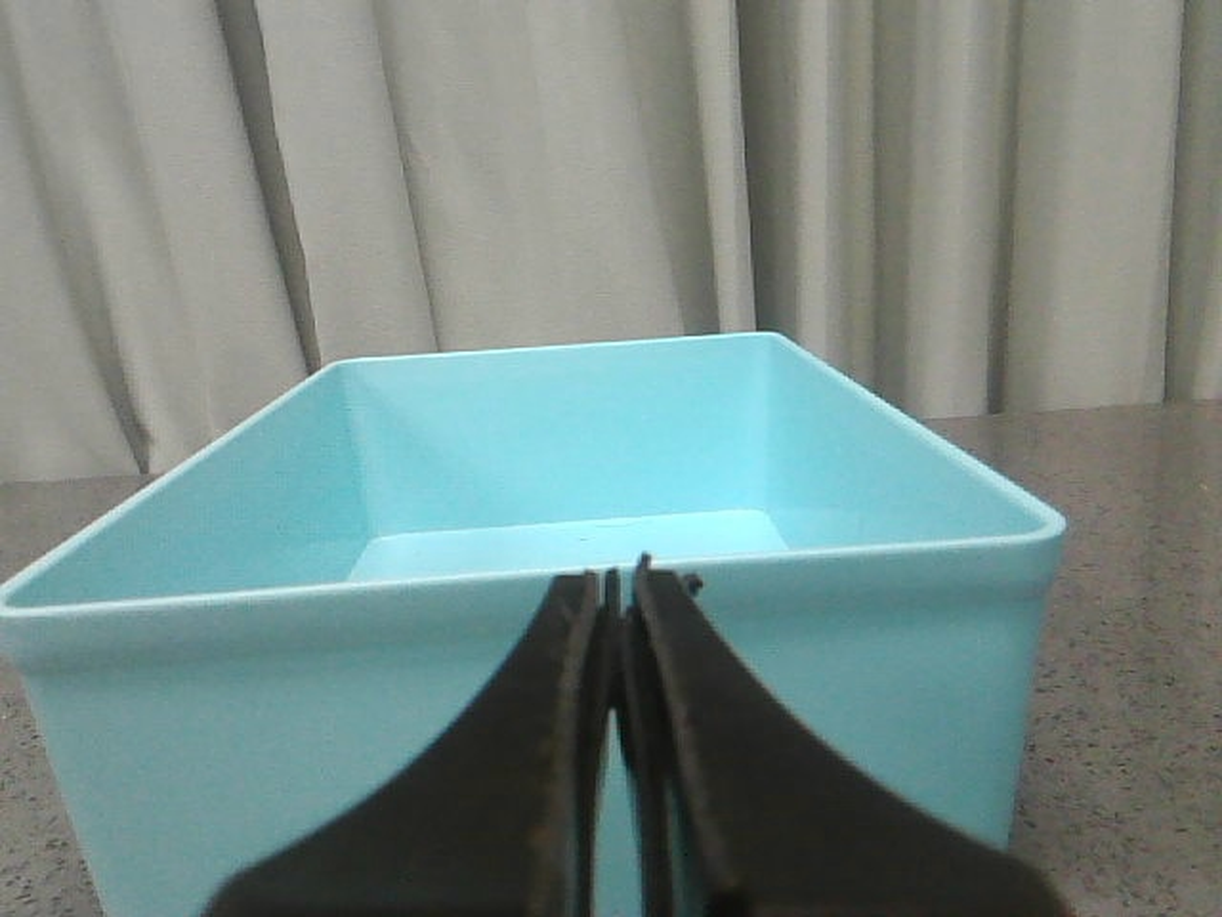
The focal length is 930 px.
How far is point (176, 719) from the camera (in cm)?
20.4
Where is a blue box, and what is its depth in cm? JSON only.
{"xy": [243, 648], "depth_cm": 20.0}
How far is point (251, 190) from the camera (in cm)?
64.3
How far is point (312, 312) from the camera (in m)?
0.676
